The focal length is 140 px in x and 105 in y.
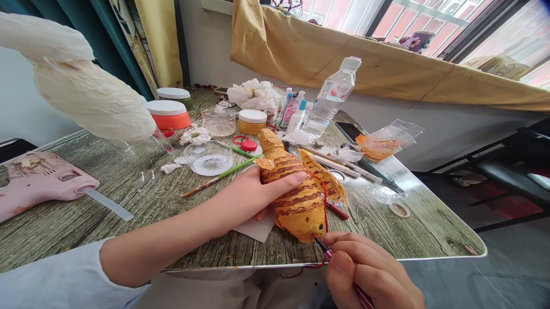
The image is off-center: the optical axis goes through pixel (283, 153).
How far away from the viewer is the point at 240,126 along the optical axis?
1.065 feet

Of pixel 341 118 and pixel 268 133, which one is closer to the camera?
pixel 268 133

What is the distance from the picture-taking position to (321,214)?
152 mm

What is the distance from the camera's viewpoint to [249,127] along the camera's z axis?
322 mm

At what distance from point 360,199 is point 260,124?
288mm

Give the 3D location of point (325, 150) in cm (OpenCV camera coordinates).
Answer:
(10.5, -1.0, 34.2)

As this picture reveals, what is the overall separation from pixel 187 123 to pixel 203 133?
8.7 centimetres

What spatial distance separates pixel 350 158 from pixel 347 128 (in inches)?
8.98

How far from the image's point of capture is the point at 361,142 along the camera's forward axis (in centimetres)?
32.8

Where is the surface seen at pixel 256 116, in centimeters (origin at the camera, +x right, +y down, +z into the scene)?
(-6.0, -11.2, 31.4)

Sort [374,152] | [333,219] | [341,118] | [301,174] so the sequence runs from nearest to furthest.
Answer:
[301,174] → [333,219] → [374,152] → [341,118]

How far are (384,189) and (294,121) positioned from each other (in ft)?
0.871

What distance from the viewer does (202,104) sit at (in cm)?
41.8

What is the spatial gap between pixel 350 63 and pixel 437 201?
39.1 centimetres

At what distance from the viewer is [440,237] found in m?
0.210

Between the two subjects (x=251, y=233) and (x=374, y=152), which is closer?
(x=251, y=233)

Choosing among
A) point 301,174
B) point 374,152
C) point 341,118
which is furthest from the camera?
point 341,118

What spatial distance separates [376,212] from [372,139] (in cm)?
20.2

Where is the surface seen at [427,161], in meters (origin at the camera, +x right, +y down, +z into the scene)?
(1.294, 0.090, 1.233)

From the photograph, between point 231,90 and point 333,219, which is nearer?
point 333,219

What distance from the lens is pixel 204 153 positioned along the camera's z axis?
0.828 ft

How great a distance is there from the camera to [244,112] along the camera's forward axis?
1.020ft

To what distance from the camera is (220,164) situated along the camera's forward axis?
0.233 meters
